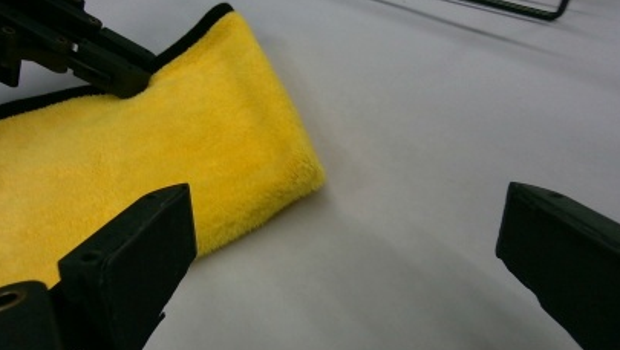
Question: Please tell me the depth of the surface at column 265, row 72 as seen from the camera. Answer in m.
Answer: 0.176 meters

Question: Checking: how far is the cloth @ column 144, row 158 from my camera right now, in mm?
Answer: 171 millimeters

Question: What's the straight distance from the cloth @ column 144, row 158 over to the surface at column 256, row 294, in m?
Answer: 0.093 meters

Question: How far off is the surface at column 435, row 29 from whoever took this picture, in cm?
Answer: 20.4 centimeters

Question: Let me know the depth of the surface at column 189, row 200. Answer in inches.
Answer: 3.4 inches

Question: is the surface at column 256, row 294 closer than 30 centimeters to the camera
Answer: yep

